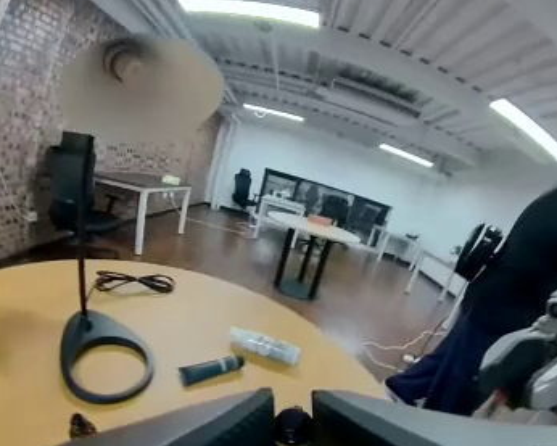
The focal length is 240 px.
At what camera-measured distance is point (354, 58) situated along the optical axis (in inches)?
98.67

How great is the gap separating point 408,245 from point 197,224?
506.4 centimetres

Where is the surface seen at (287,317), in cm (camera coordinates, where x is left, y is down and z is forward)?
(-2.3, 24.7, 60.0)

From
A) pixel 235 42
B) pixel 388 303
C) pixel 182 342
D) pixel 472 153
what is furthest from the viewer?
pixel 472 153

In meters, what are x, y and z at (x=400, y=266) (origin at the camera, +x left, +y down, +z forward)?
(-3.056, 1.031, 5.617)

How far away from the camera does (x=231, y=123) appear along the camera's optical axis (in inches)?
230.25

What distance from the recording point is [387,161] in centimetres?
567.1

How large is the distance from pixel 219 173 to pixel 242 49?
10.195 feet

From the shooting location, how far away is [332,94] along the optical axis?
11.990ft

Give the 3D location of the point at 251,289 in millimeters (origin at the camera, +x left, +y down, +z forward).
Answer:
(279, 680, 2441)

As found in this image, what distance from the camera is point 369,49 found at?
8.081 feet

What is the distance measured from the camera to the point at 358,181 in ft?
19.093

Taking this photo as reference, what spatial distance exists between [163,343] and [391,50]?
3398 mm

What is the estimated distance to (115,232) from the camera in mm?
2888

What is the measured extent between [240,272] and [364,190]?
421.8 cm

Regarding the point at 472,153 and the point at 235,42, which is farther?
the point at 472,153

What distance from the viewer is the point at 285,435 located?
0.082m

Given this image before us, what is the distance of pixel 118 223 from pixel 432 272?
5.665 m

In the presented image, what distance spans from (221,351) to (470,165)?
570.6cm

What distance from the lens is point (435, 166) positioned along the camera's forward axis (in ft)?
17.299

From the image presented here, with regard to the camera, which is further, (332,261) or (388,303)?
(332,261)

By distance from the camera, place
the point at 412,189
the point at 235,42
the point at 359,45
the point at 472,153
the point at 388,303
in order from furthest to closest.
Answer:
the point at 412,189 > the point at 472,153 > the point at 235,42 > the point at 388,303 > the point at 359,45
